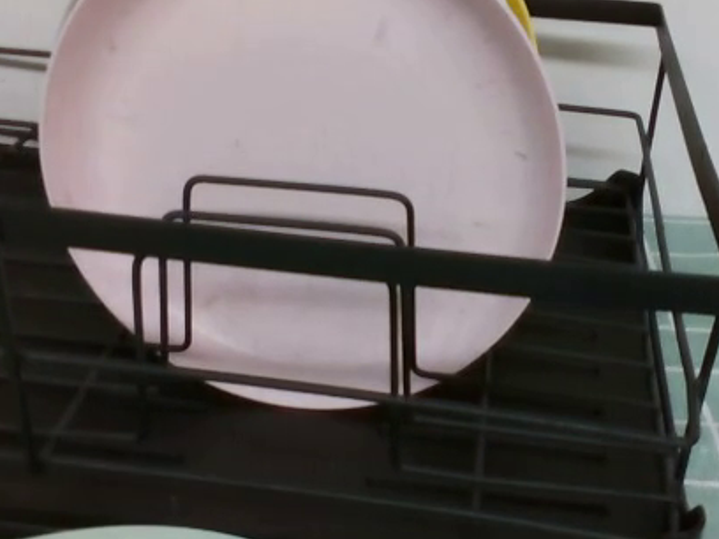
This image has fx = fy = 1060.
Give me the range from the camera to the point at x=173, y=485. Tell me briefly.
Roughly 14.8 inches from the viewpoint.
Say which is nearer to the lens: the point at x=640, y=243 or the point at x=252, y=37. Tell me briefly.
Looks like the point at x=252, y=37.
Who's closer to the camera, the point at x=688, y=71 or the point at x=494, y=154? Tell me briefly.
Closer: the point at x=494, y=154
